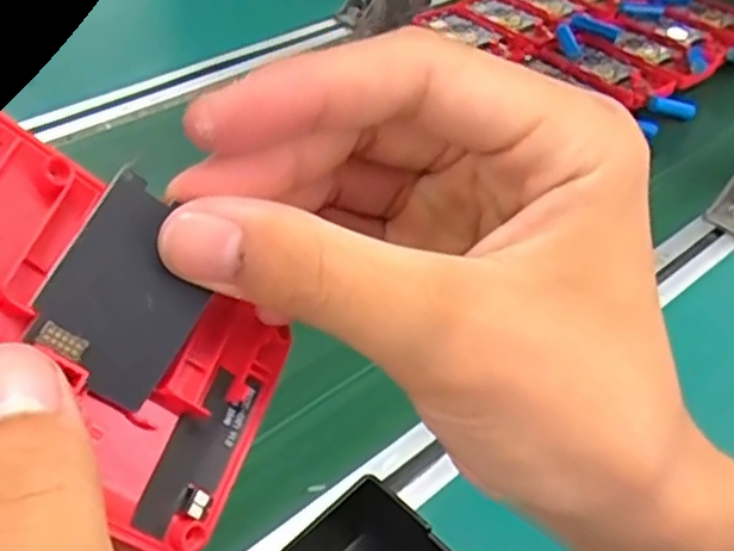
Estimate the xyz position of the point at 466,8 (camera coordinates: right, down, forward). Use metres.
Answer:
(0.110, -0.294, 0.840)

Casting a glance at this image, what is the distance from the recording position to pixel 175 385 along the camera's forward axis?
0.553 feet

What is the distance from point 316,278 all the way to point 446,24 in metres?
0.72

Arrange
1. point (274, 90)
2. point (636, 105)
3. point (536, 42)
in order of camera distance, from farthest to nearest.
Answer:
point (536, 42) > point (636, 105) > point (274, 90)

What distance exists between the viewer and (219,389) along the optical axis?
0.574ft

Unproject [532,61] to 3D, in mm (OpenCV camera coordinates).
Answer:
(166, -215, 763)

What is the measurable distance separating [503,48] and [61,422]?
72.2 centimetres

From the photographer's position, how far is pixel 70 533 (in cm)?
11.5

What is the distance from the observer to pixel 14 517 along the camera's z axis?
114 millimetres

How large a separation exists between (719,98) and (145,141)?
1.813 ft

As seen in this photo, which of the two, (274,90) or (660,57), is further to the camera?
(660,57)

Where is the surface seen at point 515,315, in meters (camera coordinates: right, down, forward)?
(0.030, 0.008, 0.153)

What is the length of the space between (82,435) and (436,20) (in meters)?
0.76

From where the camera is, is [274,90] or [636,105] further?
[636,105]

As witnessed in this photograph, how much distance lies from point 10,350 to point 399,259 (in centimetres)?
7.4

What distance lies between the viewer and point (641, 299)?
0.17m

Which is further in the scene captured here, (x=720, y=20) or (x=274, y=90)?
(x=720, y=20)

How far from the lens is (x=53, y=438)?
12.6cm

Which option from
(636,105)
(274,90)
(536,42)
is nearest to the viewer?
(274,90)

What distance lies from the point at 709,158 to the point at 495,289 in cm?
62.5

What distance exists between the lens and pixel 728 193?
0.60m

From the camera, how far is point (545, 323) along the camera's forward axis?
0.509ft

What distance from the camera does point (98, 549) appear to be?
117 millimetres
